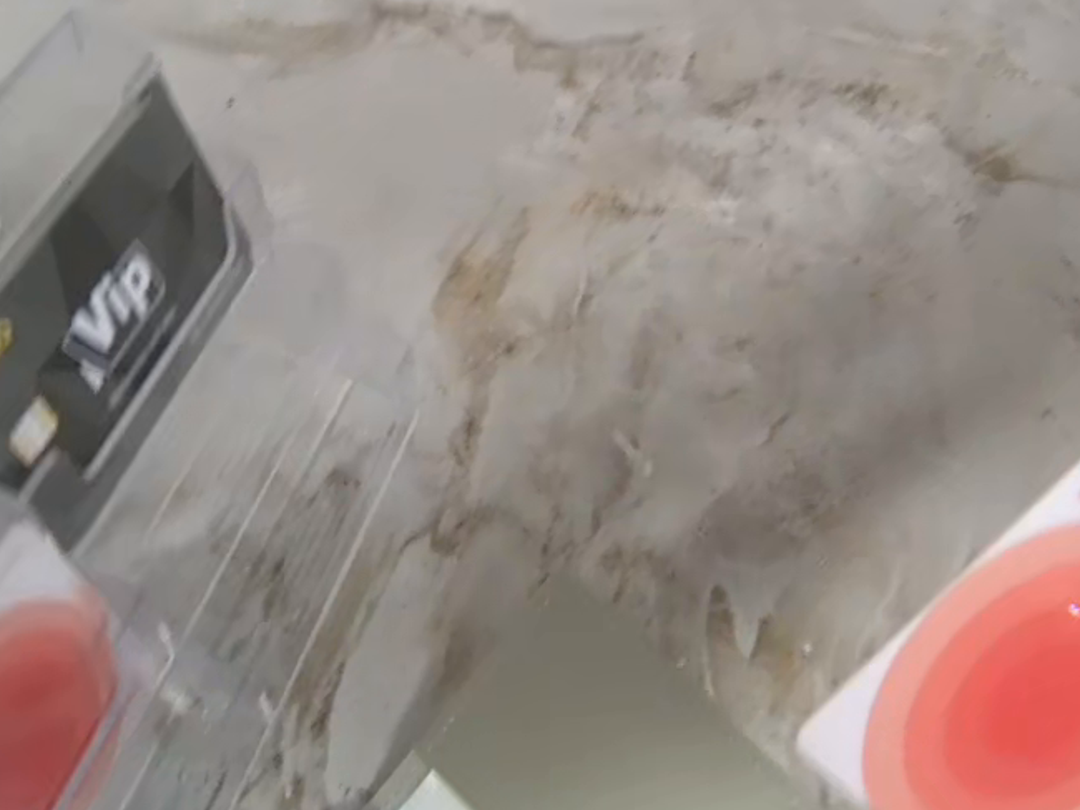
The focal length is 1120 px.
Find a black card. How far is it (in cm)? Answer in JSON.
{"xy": [110, 293], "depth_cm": 25.7}
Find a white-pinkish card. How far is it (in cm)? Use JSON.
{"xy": [1029, 735], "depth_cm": 15.4}
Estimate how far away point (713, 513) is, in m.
0.351
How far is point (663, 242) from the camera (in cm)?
40.3
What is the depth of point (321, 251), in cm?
36.7
